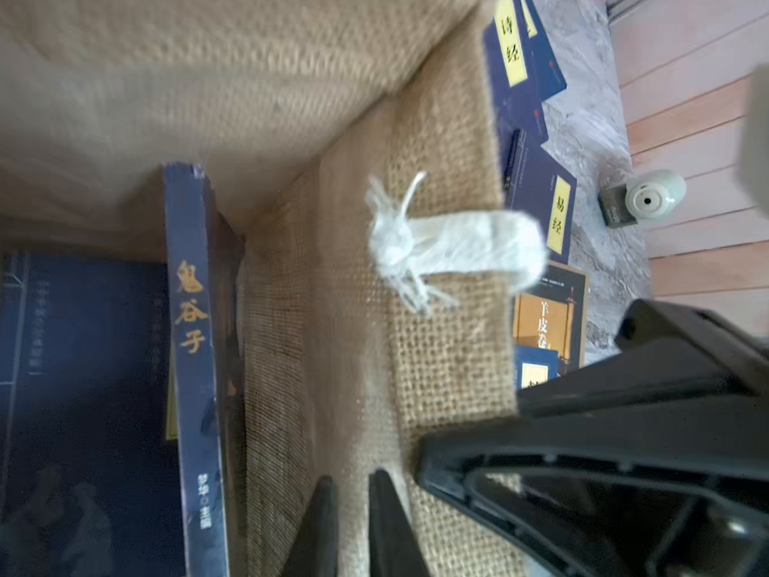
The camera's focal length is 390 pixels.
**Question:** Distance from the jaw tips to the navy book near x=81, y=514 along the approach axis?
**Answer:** 8 centimetres or so.

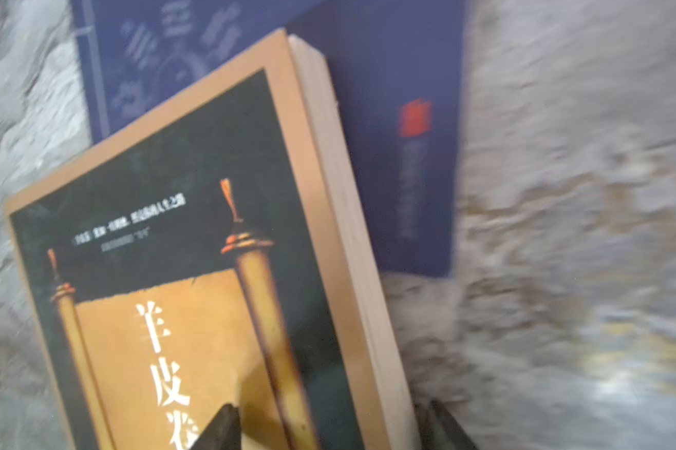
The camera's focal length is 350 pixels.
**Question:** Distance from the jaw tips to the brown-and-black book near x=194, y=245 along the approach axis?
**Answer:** 2 centimetres or so.

